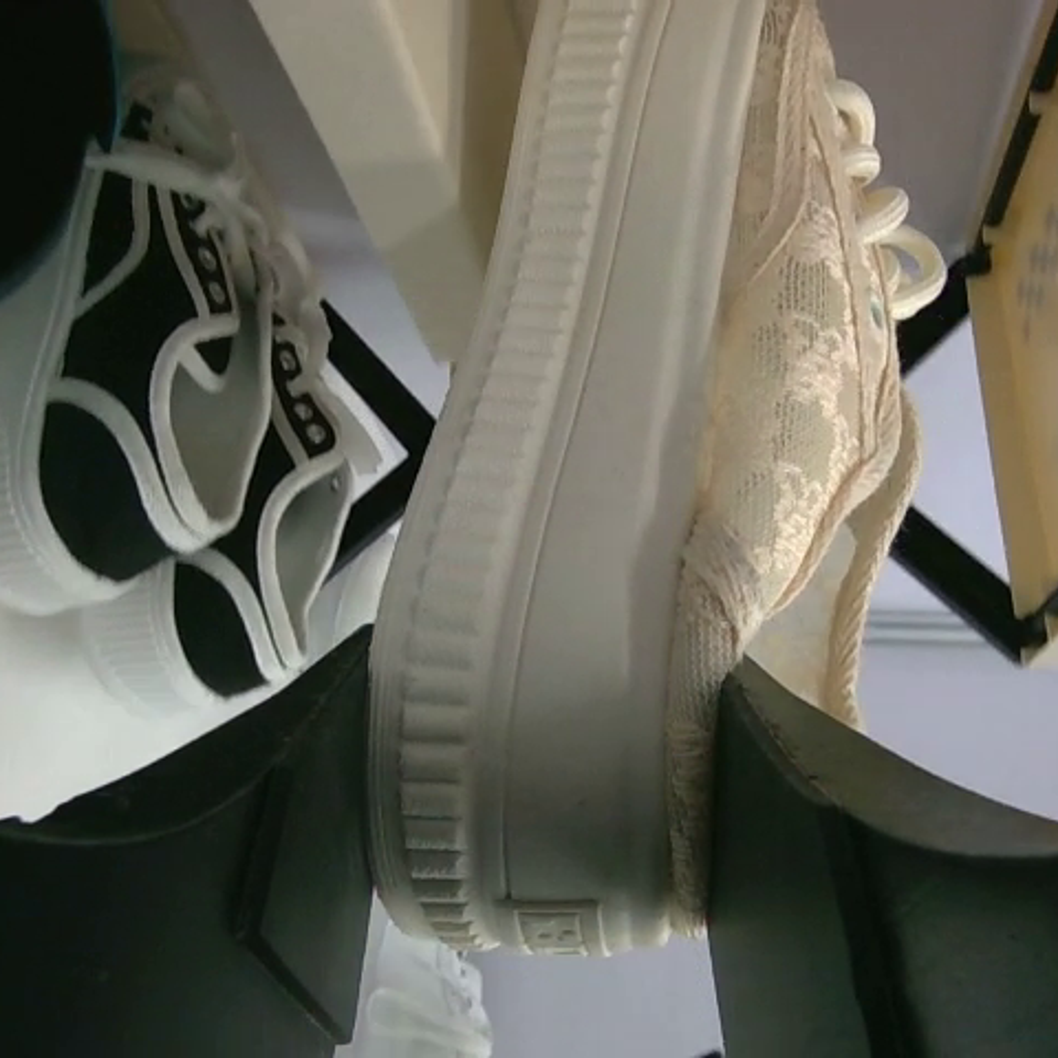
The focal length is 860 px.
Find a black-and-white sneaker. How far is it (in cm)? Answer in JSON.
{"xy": [104, 424], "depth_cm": 27.3}
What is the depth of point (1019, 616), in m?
0.387
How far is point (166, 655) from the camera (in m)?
0.330
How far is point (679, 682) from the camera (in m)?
0.115
